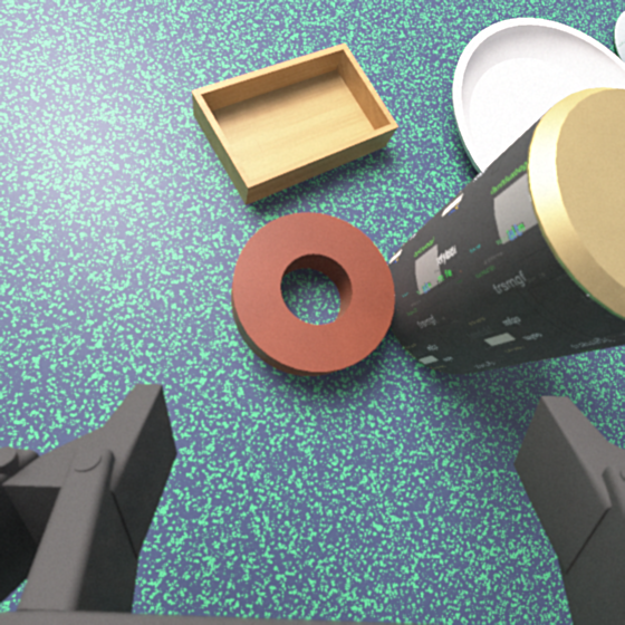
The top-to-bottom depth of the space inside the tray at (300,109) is 0.014 m.
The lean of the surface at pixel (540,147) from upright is 45°.
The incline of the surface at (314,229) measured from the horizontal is 0°.
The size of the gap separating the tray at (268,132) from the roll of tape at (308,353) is 0.020 m.
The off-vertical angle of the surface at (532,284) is 0°.
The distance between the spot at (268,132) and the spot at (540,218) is 0.150 m.
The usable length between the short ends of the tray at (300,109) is 0.081 m.
